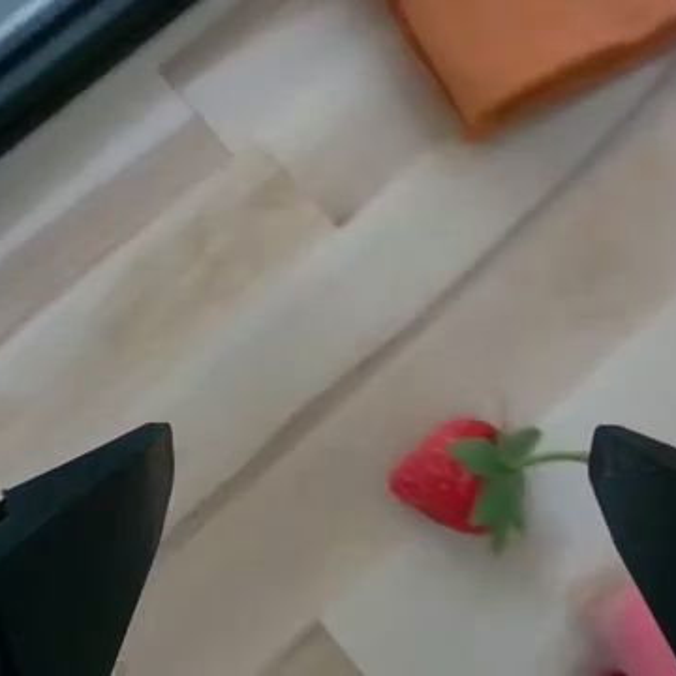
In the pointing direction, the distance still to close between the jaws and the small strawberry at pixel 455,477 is 1.7 inches.
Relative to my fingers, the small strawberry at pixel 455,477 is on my right.
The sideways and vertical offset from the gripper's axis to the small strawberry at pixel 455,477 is 0.9 inches right and 1.3 inches down.
